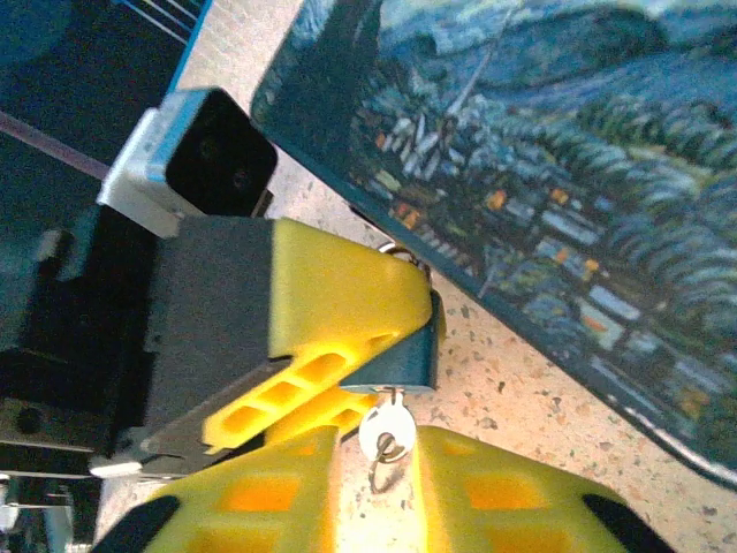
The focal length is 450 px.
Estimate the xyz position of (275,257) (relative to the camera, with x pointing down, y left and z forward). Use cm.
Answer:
(-0.5, 2.1, 10.1)

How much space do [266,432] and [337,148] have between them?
0.258 feet

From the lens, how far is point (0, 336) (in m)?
0.099

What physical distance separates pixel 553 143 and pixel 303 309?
0.186 ft

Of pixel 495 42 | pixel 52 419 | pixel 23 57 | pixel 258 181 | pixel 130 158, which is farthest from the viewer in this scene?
pixel 23 57

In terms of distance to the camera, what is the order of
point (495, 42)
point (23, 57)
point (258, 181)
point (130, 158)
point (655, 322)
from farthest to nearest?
point (23, 57) → point (258, 181) → point (130, 158) → point (495, 42) → point (655, 322)

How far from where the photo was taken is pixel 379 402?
4.89 inches

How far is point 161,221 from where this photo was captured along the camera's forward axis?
0.526 feet

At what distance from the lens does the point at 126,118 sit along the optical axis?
0.602m

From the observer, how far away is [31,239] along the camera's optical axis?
0.563 meters

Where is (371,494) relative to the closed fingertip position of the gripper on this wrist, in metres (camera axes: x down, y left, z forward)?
(0.043, 0.001, 0.069)

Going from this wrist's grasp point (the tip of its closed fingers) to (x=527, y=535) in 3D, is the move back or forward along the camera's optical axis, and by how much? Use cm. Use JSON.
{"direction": "back", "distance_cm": 3.4}

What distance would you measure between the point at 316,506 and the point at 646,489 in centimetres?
8.7

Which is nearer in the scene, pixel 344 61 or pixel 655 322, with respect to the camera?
pixel 655 322

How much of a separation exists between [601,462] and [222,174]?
0.150 metres

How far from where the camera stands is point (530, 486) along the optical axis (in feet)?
0.228

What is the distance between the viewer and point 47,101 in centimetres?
54.6

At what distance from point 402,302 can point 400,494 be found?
0.277 feet

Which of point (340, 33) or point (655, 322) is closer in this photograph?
point (655, 322)

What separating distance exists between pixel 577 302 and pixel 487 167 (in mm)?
27

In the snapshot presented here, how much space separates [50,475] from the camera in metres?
0.110

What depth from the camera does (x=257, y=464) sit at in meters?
0.074

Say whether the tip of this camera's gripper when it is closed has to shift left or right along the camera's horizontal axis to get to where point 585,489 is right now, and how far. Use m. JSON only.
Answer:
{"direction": "right", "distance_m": 0.030}

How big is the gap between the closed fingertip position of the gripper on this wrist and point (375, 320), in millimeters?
27

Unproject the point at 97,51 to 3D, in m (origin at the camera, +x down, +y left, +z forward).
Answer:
(-0.292, 0.347, 0.567)

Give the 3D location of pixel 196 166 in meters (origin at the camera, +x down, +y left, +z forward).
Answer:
(-0.039, 0.060, 0.155)
